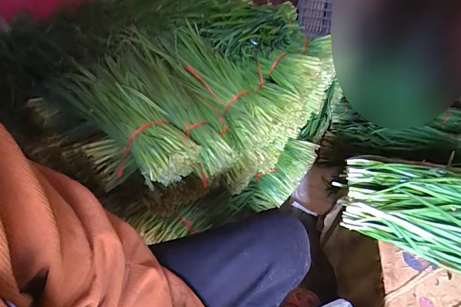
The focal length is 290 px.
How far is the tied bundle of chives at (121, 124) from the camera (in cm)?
59.7
